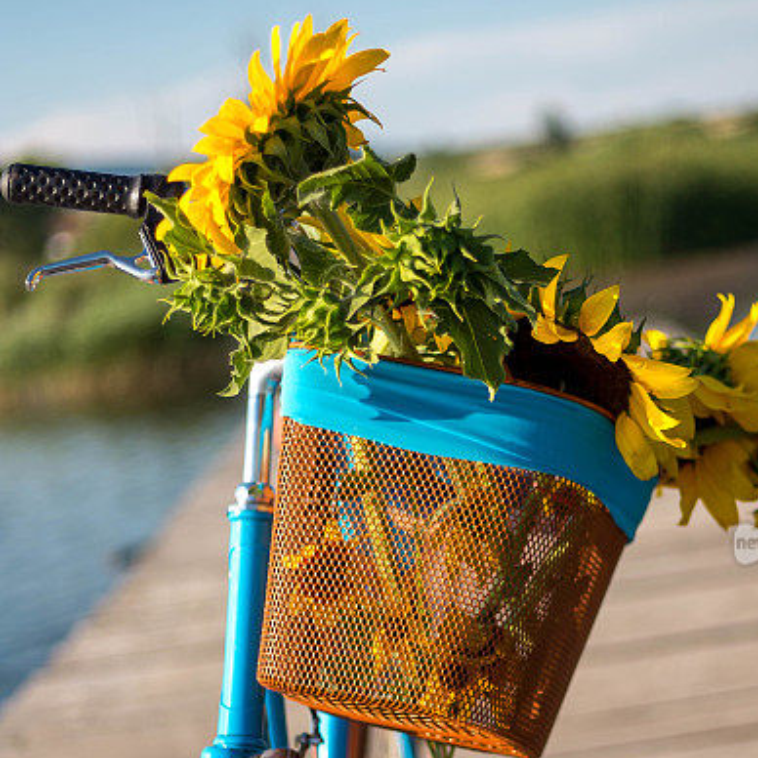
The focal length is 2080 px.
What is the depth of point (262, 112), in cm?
142.8
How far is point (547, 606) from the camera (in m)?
1.52
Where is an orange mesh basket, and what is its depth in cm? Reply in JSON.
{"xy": [430, 590], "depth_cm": 148.1}
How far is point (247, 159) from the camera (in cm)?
142.8
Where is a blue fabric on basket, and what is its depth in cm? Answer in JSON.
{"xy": [465, 422], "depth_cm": 147.0}
